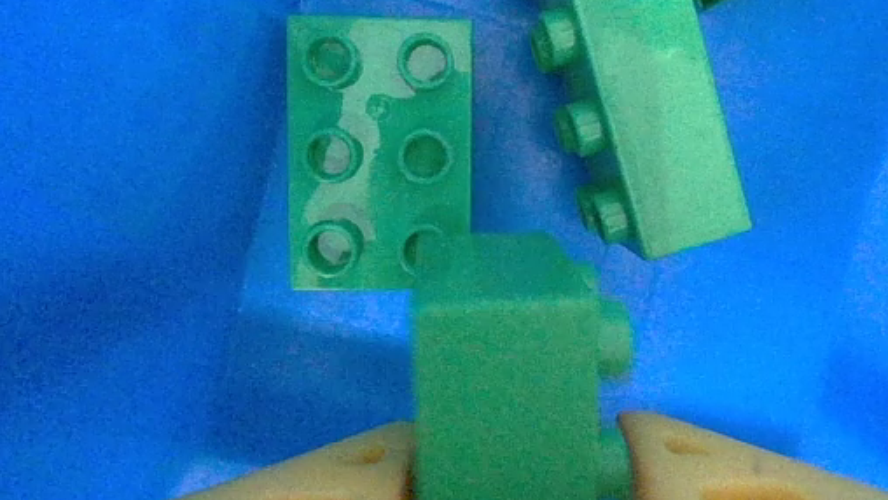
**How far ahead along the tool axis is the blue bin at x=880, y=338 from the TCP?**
39 millimeters

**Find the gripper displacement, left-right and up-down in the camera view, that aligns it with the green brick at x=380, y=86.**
Left 25 millimeters, then up 38 millimeters

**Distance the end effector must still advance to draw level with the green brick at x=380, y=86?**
44 millimeters

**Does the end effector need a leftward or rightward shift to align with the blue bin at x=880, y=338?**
Right

